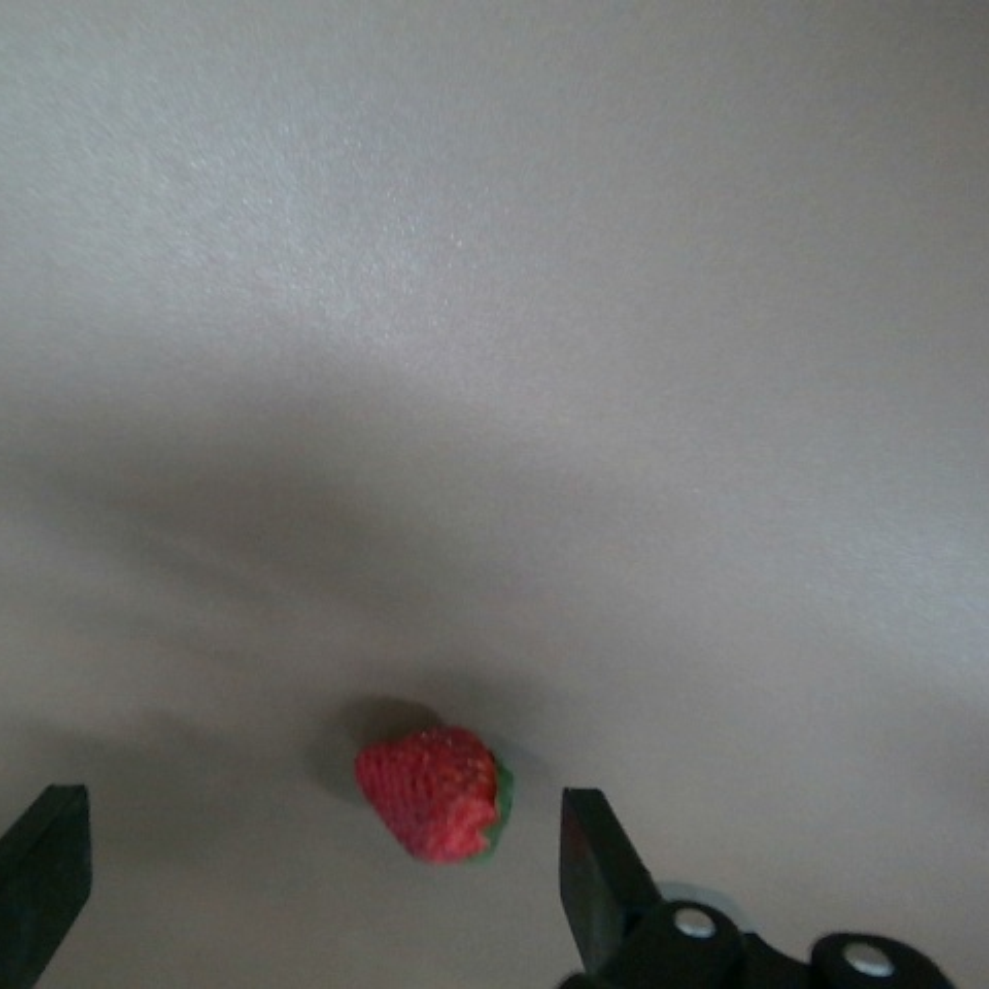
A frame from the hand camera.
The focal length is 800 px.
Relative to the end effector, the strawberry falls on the right.
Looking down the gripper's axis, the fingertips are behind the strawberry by 0.022 m.
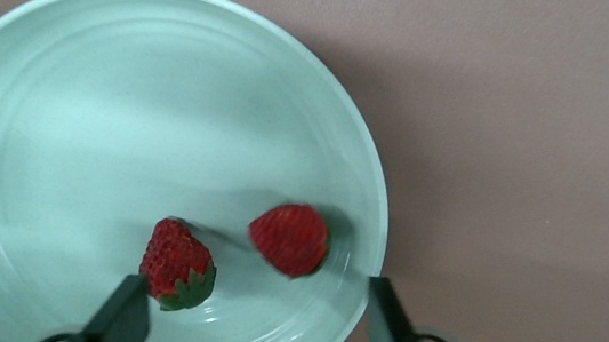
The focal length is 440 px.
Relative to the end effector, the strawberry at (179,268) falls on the left.
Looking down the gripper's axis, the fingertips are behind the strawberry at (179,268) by 0.020 m.
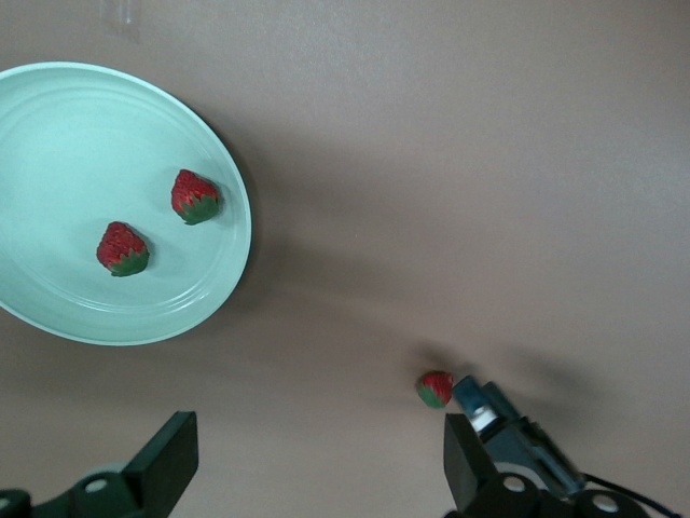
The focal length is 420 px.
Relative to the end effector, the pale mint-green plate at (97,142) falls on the left.
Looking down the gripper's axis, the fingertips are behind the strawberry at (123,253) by 0.128 m.
